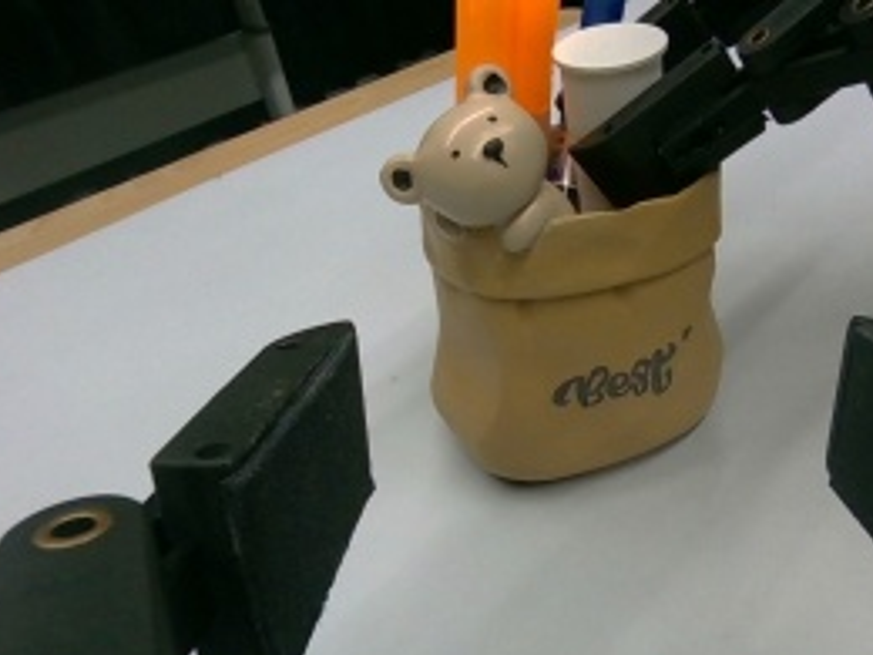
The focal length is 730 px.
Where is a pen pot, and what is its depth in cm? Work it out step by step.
Position in the image: (579, 361)
Edges: (437, 352), (713, 317)
Apparent size = sqrt((713 - 437)^2 + (352 - 317)^2) = 278 px
Real size ≈ 7.4 cm
Depth = focal length * real size / apparent size = 730 * 7.4 / 278 = 19.4 cm
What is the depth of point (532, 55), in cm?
17.1
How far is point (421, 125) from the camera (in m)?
0.418
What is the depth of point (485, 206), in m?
0.146
